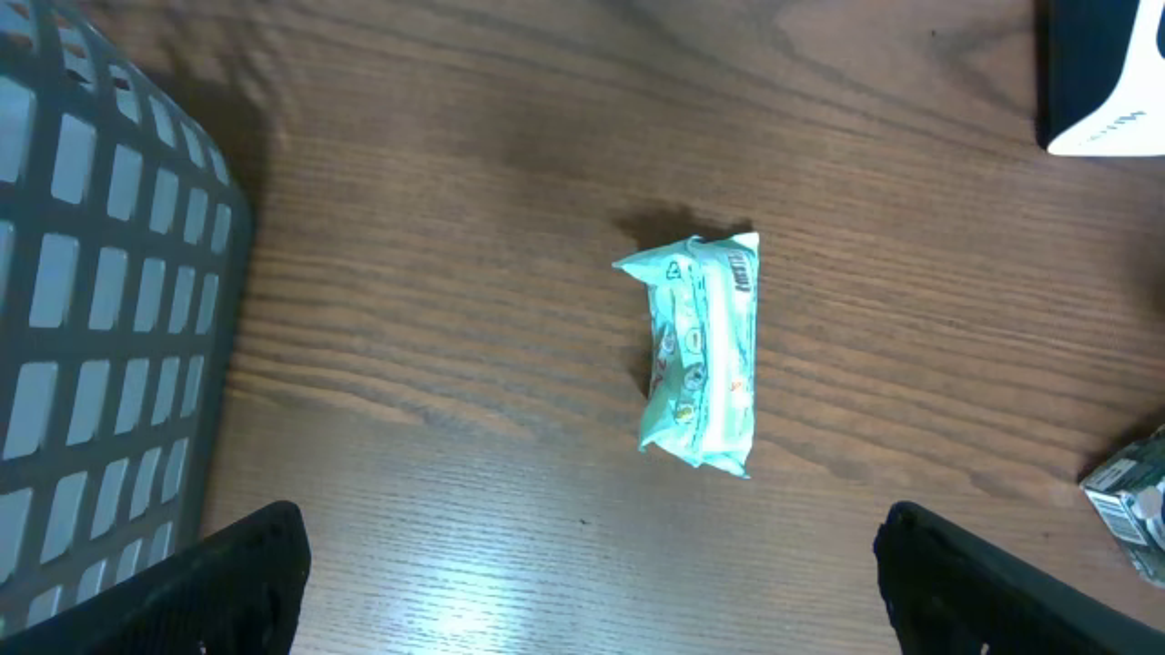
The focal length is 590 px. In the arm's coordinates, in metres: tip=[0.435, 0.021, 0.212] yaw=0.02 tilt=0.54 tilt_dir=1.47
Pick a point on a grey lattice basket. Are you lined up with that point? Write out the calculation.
Grey lattice basket: pixel (122, 208)
Going straight down, the gripper lands at: (551, 426)
Offset right in the picture: about -0.141 m
Offset up in the picture: about 0.078 m
Picture right, in the arm's axes = (cos(yaw), sin(yaw)) = (cos(0.02), sin(0.02)) = (1.000, 0.020)
Picture up, in the arm's axes = (-sin(yaw), cos(yaw)) = (-0.020, 1.000)
Move = offset right * picture right + offset up * picture up = -0.141 * (1.000, 0.020) + 0.078 * (-0.020, 1.000) = (-0.143, 0.075) m
New position = tip + move = (0.435, 0.021) + (-0.143, 0.075) = (0.292, 0.096) m
Length of the move = sqrt((-0.143)^2 + 0.075^2) = 0.161 m
Lined up (within 0.02 m)? 0.161 >= 0.02, so no
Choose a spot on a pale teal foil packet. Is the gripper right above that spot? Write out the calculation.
Pale teal foil packet: pixel (698, 273)
Going straight down, the gripper lands at: (551, 426)
Offset right in the picture: about 0.068 m
Offset up in the picture: about 0.077 m
Picture right, in the arm's axes = (cos(yaw), sin(yaw)) = (cos(0.02), sin(0.02)) = (1.000, 0.020)
Picture up, in the arm's axes = (-sin(yaw), cos(yaw)) = (-0.020, 1.000)
Move = offset right * picture right + offset up * picture up = 0.068 * (1.000, 0.020) + 0.077 * (-0.020, 1.000) = (0.066, 0.078) m
New position = tip + move = (0.435, 0.021) + (0.066, 0.078) = (0.501, 0.099) m
Length of the move = sqrt(0.066^2 + 0.078^2) = 0.102 m
Lined up (within 0.02 m)? 0.102 >= 0.02, so no
